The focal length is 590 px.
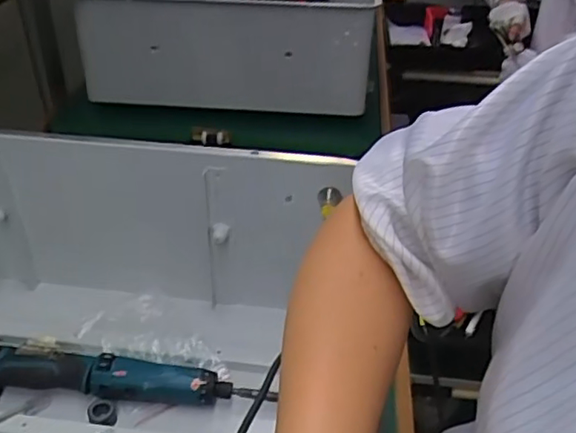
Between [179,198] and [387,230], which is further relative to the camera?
[179,198]

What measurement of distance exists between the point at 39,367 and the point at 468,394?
2.026ft

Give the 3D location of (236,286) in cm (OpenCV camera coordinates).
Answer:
(-6.7, 9.1, 76.6)

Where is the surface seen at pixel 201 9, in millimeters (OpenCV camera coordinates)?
(-189, -448, 1312)

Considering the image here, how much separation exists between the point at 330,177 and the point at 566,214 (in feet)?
1.356

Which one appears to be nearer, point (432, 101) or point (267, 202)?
point (267, 202)

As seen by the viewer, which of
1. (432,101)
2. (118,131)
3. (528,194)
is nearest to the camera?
(528,194)

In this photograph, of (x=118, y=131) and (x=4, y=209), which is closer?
(x=4, y=209)

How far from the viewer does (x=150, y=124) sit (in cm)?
154.2

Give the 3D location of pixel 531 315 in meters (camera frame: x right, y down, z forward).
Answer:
(0.115, 0.047, 0.279)

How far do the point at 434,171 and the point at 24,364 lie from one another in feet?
1.676

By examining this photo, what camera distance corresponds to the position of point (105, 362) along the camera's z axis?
63.6 cm

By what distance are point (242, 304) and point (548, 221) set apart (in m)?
0.558

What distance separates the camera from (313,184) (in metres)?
0.663

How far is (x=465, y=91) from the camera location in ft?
8.710

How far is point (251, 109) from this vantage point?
141.8cm

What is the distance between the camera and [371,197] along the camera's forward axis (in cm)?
34.5

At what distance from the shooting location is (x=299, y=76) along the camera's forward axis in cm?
133.2

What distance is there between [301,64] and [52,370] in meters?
0.890

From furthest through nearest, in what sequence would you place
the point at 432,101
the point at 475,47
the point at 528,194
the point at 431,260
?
the point at 432,101, the point at 475,47, the point at 431,260, the point at 528,194

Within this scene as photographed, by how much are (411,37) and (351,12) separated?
1.367 meters

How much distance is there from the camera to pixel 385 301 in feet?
1.153

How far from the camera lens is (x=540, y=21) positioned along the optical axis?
1.378m
